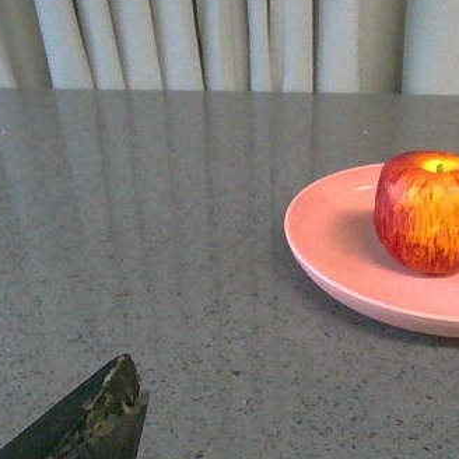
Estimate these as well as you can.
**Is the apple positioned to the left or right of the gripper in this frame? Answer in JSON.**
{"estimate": "right"}

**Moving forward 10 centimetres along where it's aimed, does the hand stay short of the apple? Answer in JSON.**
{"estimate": true}

